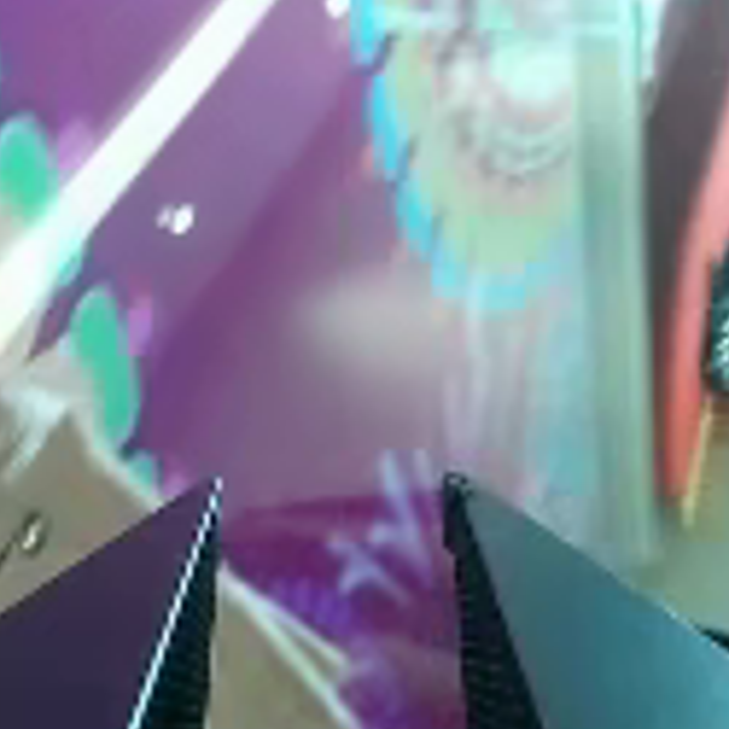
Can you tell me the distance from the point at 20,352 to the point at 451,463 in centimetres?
43.8

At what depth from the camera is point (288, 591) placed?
59.0 cm

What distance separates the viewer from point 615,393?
1.158m

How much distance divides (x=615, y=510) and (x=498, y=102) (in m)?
0.562

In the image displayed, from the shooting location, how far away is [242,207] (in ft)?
1.645

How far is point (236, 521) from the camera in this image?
0.531 m

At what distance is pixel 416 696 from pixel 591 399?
0.423 metres

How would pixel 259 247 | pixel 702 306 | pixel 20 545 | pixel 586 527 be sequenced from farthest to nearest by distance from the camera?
pixel 702 306
pixel 586 527
pixel 259 247
pixel 20 545

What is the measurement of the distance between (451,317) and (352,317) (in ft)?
0.487

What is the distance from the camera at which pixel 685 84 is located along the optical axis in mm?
3214

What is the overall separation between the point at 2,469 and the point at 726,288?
3133 millimetres

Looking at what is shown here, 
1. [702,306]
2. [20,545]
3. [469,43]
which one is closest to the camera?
[20,545]

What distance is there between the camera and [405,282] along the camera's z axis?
67.7 cm

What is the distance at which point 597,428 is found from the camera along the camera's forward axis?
3.858 feet

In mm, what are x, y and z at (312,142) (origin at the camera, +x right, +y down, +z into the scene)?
(-21, -88, 550)

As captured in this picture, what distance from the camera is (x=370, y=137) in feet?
1.990

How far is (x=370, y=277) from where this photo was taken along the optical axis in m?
0.632

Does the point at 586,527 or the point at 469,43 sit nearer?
the point at 469,43

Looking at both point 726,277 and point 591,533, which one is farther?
point 726,277

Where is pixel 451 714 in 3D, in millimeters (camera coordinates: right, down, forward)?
(51, 207, 846)

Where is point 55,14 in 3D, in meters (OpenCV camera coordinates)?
(-0.085, -0.096, 0.376)

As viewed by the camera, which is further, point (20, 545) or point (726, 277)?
point (726, 277)

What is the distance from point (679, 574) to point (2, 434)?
10.243ft
